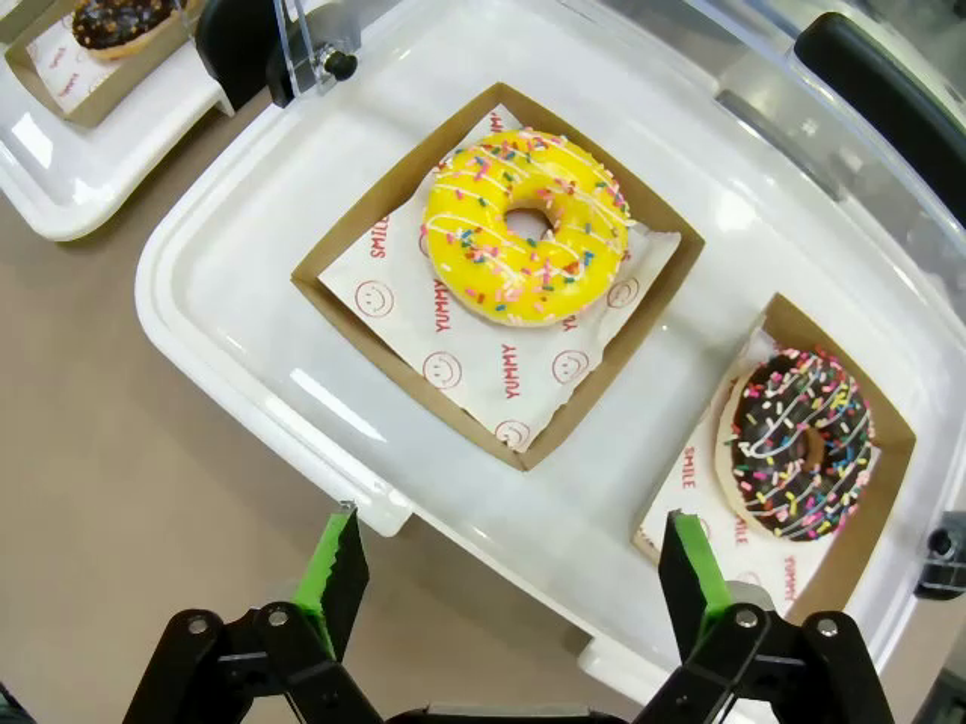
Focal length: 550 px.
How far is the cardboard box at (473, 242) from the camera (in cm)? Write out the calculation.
Actual size: about 13.6 cm
Opposite edges: (391, 170), (619, 370)
Size in pixels = sqrt((619 - 391)^2 + (370 - 170)^2) = 303 px
Depth = focal length * actual size / size in pixels = 550 * 13.6 / 303 = 24.7 cm
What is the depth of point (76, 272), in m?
0.241
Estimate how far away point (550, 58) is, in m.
0.284
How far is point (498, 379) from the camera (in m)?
0.250
